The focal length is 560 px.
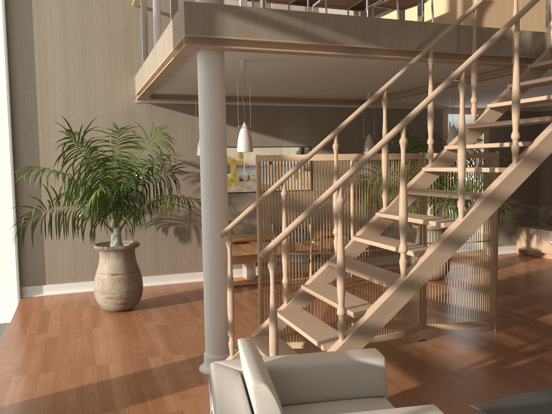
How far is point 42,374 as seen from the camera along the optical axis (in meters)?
4.29

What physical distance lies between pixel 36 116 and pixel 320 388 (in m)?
5.43

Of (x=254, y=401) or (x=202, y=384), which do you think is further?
(x=202, y=384)

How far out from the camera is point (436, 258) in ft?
11.2

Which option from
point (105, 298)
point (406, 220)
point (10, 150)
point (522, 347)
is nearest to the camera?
point (406, 220)

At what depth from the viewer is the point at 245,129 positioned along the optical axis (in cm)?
489

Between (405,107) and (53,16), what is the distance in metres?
4.99

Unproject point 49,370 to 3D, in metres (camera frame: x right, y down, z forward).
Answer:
(-1.75, 1.27, 4.37)

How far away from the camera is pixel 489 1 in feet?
19.3

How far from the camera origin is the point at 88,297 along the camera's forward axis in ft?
22.2

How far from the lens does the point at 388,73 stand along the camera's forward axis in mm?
5685

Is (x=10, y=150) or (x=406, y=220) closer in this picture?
(x=406, y=220)

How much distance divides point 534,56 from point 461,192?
221 centimetres

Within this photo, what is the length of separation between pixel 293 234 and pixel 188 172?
1.78 metres

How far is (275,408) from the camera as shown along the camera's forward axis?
2.20 meters

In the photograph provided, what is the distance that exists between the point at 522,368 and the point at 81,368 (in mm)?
3388

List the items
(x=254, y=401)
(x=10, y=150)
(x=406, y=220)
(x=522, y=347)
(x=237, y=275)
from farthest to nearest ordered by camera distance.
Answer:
(x=237, y=275) > (x=10, y=150) > (x=522, y=347) > (x=406, y=220) > (x=254, y=401)

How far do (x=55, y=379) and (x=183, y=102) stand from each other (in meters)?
4.12

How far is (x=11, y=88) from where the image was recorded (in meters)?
6.65

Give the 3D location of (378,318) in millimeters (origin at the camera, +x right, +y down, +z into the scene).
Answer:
(605, 663, 3294)

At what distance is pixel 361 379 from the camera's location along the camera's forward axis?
111 inches

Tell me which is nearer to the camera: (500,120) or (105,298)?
(105,298)

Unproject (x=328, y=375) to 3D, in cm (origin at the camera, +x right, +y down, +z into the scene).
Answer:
(26, 85, 279)
